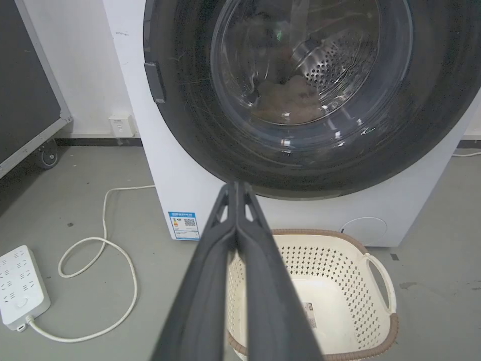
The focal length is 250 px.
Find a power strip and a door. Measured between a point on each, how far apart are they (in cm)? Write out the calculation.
Power strip: pixel (18, 288), depth ≈ 58.3 cm
Door: pixel (191, 126), depth ≈ 42.6 cm
Gap across the image ≈ 59.5 cm
Depth gap = 58.3 − 42.6 = 15.7 cm
Distance = √(gap across the image² + depth gap²) = √(59.5² + 15.7²) = 61.5 cm
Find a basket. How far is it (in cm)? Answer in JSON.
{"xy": [321, 234], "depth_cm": 53.5}
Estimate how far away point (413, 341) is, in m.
0.49
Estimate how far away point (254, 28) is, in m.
0.38
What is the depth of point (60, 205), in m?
0.86
